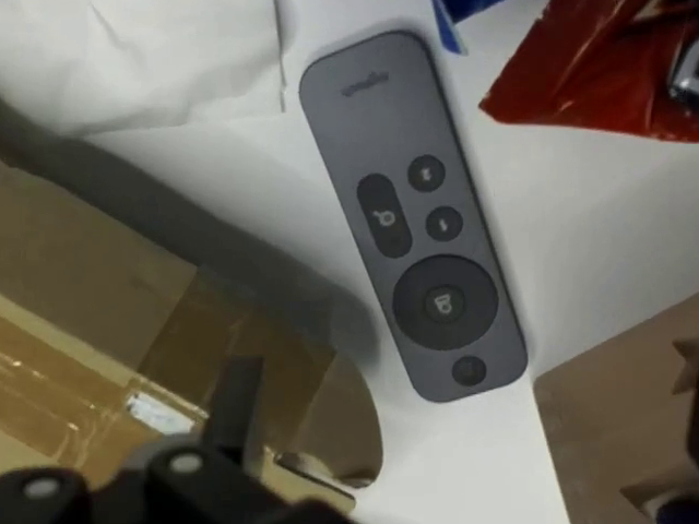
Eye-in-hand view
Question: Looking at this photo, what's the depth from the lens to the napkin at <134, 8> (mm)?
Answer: Depth: 269 millimetres.

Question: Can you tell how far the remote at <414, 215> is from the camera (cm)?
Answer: The depth is 28.9 centimetres.

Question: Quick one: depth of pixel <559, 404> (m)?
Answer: About 0.293 metres from the camera.

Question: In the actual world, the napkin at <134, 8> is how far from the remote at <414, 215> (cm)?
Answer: Roughly 11.8 centimetres in a straight line.

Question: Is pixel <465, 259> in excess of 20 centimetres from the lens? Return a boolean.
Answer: true

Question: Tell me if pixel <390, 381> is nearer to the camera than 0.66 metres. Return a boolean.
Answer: true

